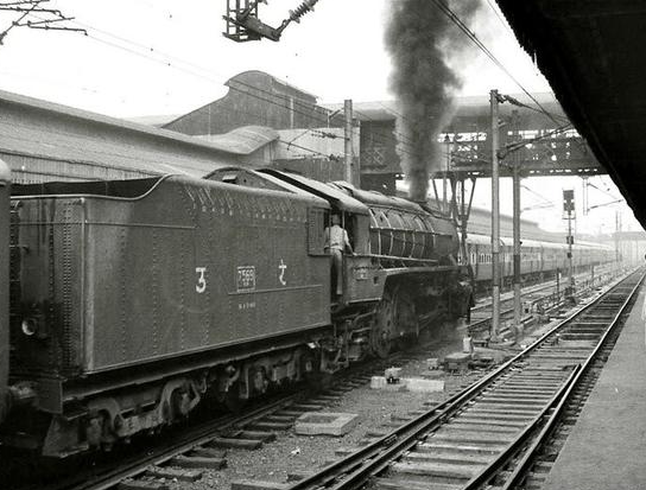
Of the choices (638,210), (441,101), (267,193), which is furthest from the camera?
(638,210)

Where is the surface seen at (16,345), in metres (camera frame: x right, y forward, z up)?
(-2.51, 5.96, -0.83)

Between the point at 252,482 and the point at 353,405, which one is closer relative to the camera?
the point at 252,482

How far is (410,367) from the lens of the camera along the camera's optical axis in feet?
43.0

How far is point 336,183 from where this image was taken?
12900 millimetres

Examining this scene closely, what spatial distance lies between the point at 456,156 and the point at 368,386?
1953 cm

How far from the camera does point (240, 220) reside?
811 cm

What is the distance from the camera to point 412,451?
7.38m

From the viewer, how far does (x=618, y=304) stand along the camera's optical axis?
88.4 ft

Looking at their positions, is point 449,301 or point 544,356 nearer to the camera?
point 544,356

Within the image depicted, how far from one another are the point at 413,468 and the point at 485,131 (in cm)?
2932

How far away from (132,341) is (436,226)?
453 inches

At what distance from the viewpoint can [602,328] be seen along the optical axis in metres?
18.8

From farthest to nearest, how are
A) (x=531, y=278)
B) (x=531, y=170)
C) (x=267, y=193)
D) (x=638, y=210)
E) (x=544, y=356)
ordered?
1. (x=531, y=278)
2. (x=531, y=170)
3. (x=638, y=210)
4. (x=544, y=356)
5. (x=267, y=193)

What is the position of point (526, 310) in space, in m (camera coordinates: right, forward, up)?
(6.68, 23.83, -2.14)

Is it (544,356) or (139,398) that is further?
(544,356)

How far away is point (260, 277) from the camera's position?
28.0 feet

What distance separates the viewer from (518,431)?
814 cm

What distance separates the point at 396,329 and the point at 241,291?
20.5 feet

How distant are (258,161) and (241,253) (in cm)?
1956

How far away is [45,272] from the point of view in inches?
231

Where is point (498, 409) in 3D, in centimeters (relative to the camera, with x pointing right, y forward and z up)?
(224, 929, -211)

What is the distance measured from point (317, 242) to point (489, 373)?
13.5 ft
